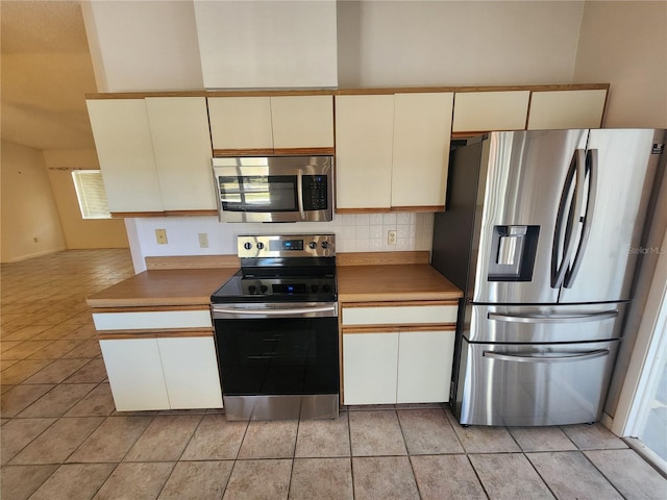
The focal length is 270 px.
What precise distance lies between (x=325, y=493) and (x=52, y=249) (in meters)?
9.19

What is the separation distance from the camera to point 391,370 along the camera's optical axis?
1.68 metres

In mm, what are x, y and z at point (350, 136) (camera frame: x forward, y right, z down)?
(1646, 106, -698)

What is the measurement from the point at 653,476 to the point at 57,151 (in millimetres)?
10705

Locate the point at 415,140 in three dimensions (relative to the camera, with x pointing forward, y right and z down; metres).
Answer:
(1.65, 0.51, -0.68)

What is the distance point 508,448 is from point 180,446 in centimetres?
192

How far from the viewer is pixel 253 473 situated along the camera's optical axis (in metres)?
1.42

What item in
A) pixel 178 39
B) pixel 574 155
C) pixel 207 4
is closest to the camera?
pixel 574 155

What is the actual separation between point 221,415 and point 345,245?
146cm

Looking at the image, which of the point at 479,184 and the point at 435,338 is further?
the point at 435,338

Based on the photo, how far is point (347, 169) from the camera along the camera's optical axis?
66.9 inches

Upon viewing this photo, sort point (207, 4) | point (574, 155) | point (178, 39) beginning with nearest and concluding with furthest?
point (574, 155), point (207, 4), point (178, 39)

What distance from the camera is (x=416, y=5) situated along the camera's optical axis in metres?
1.79

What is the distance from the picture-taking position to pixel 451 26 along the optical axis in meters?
1.82

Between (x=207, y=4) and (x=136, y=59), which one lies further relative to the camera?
(x=136, y=59)

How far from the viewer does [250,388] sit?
1.67 meters

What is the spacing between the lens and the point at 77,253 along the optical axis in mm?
6809

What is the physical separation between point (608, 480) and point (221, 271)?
8.40 ft

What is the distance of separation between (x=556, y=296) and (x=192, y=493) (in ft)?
7.02

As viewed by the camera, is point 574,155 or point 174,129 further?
point 174,129

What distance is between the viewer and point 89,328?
299cm

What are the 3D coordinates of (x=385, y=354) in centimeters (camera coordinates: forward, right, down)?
(165, 32, 65)

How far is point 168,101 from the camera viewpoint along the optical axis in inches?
62.4
